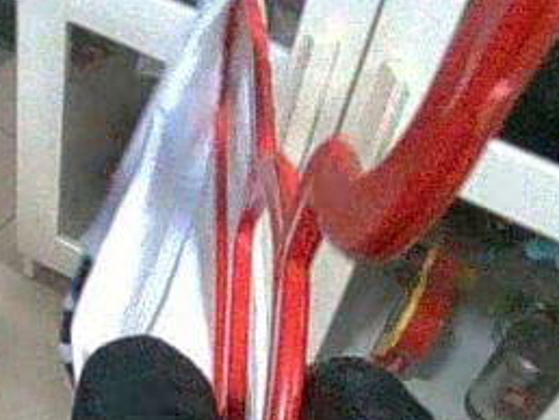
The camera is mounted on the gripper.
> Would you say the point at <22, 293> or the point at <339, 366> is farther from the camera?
the point at <22, 293>
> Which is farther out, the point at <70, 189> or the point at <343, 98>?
the point at <70, 189>
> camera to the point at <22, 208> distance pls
around 106.4 centimeters
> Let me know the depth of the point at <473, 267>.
around 94.3 centimeters
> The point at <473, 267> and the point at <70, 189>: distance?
around 47.0 centimeters
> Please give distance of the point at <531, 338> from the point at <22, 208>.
around 61.4 centimeters
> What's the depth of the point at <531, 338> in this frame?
around 98.9 centimeters
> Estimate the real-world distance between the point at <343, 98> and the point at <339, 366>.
around 72.2 centimeters
